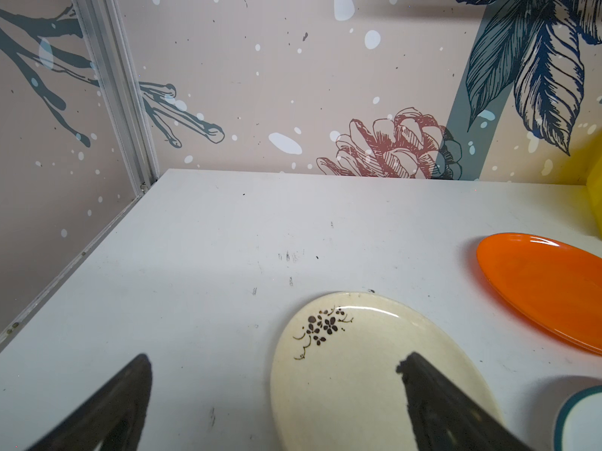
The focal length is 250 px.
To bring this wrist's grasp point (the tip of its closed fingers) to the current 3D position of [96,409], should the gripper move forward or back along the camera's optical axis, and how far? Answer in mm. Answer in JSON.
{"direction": "back", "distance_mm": 32}

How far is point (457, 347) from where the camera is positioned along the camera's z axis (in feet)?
0.703

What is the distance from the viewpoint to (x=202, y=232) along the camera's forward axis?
32.3 cm

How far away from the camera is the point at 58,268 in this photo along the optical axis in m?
0.306

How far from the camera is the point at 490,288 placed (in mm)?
292

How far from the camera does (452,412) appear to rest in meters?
0.075

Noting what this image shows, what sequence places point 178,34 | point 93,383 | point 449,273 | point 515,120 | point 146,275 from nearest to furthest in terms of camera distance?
point 93,383
point 146,275
point 449,273
point 178,34
point 515,120

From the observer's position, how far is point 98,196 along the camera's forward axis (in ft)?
1.209

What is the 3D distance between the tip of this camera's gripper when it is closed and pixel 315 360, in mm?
124

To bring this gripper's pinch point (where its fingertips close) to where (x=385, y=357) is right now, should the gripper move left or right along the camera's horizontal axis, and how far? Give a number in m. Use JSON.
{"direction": "right", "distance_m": 0.077}

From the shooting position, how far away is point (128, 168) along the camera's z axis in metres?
0.432

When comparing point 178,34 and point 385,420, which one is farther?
point 178,34

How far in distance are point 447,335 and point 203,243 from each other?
264mm

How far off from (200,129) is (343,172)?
277 mm

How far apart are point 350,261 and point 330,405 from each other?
0.489 ft

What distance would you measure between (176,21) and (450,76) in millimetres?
433

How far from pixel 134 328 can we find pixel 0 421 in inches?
3.53

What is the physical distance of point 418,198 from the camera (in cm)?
43.4

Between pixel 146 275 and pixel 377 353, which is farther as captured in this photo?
pixel 146 275

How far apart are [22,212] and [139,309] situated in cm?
18.8

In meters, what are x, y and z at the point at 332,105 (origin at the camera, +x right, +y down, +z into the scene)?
(0.051, -0.191, 0.436)

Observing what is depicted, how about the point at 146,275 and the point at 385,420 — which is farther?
the point at 146,275

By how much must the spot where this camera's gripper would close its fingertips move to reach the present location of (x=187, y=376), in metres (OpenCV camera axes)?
(-0.079, 0.060, 0.093)

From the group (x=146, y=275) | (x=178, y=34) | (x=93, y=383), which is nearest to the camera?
(x=93, y=383)

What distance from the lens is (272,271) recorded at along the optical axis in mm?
281

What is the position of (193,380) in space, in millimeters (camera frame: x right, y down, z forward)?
(-83, 110, 187)

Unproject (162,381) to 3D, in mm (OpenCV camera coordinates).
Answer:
(-105, 111, 184)
